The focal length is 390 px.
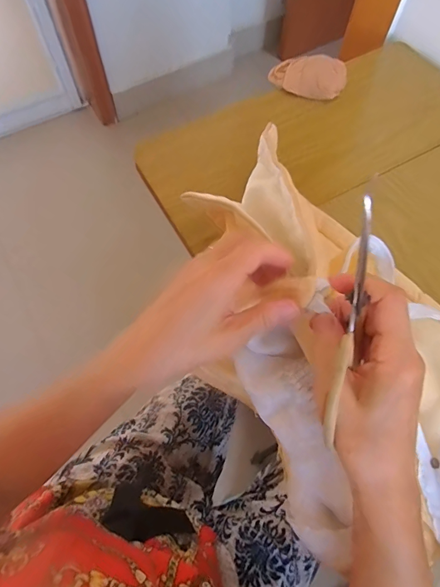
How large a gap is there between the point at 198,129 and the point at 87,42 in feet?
3.648

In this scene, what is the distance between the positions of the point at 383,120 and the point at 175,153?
0.847 ft

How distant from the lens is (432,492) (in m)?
0.284

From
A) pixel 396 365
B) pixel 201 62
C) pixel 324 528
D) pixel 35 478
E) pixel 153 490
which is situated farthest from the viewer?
pixel 201 62

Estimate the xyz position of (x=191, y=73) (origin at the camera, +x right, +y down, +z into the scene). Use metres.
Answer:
(-0.113, -0.882, 1.546)

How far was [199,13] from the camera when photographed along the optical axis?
4.492 ft

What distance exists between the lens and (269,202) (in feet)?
1.185

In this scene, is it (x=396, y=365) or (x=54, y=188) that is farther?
(x=54, y=188)

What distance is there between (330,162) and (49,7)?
1.294 metres

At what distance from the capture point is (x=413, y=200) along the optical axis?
426mm

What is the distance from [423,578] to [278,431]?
0.119 metres

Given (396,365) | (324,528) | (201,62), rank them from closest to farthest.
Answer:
1. (396,365)
2. (324,528)
3. (201,62)

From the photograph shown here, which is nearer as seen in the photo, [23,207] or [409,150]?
[409,150]

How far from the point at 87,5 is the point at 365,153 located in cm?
116.5

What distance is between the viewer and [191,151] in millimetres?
462

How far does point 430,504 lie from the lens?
0.283 metres

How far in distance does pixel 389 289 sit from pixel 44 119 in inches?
64.94

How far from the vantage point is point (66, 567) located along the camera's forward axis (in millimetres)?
237

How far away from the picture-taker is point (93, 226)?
1.765 metres

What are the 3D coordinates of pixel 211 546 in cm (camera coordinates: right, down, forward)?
(-1.0, 30.2, 46.2)

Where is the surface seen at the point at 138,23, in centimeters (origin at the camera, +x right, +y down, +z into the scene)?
(-27.3, -90.9, 130.1)

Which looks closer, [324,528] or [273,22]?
[324,528]

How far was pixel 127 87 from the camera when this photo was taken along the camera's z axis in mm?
1439
